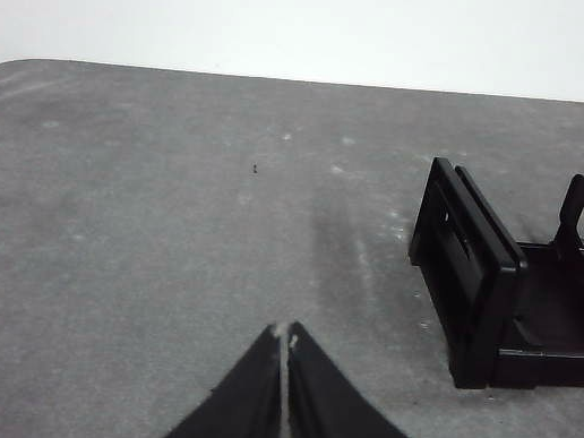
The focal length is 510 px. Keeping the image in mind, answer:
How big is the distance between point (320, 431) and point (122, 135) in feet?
1.568

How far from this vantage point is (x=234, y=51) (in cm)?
69.0

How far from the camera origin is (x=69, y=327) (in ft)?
0.934

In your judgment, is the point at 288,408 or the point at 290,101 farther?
the point at 290,101

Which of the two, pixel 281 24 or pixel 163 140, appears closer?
pixel 163 140

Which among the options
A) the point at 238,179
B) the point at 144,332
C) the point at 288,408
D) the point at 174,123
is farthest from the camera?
the point at 174,123

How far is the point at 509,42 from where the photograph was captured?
2.228 feet

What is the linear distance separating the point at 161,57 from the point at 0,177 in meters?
0.340

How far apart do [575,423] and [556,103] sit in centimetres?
56.7

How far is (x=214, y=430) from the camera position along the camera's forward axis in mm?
78

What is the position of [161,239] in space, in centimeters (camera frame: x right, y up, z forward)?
(-9.3, -1.4, 36.3)

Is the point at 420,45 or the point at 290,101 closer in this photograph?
the point at 290,101

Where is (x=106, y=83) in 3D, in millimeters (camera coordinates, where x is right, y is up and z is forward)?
(-231, 169, 639)

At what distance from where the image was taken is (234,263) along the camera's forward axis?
1.137ft

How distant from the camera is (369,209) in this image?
0.425m

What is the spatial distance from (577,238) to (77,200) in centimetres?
35.9

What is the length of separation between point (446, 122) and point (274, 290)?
385 mm

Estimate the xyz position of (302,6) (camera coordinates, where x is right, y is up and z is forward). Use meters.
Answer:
(0.014, 0.273, 0.658)

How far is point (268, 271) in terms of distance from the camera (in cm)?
34.2

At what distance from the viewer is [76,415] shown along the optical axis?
0.238 meters

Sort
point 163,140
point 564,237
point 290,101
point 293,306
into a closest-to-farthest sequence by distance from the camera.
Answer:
point 293,306 → point 564,237 → point 163,140 → point 290,101

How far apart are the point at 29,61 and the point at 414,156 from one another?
52.4 cm

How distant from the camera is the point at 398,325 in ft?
1.014
